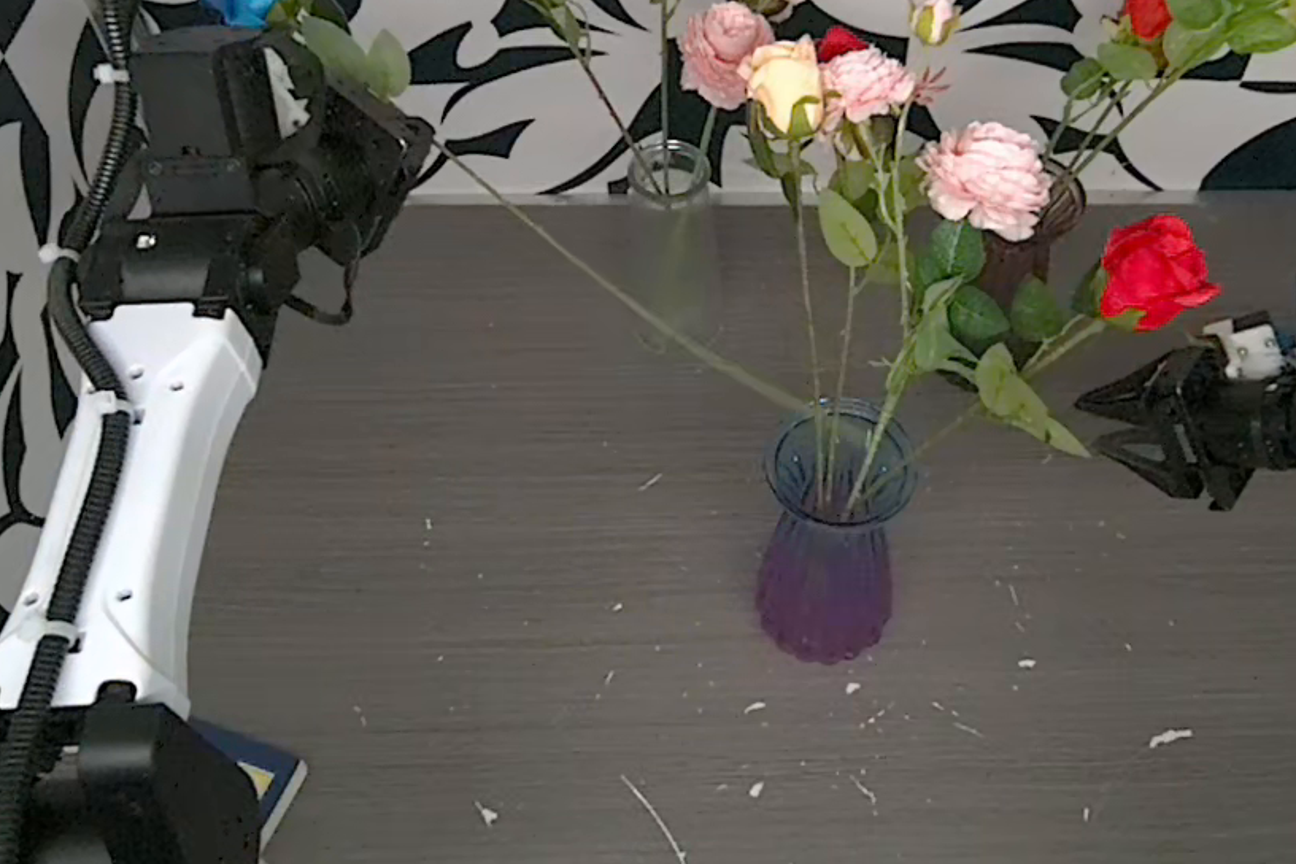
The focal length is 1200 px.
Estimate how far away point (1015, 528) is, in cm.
100.3
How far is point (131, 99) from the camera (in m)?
0.580
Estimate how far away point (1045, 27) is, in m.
1.128
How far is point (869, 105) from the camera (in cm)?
72.4
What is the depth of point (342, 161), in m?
0.683
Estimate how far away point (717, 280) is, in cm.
109.7
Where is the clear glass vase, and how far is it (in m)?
(674, 235), 1.047 m
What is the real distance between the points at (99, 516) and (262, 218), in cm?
18.5
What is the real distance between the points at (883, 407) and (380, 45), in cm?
40.7
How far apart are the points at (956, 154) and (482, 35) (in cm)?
59.7
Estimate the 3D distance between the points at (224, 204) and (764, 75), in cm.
30.1
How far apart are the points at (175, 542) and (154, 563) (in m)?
0.024
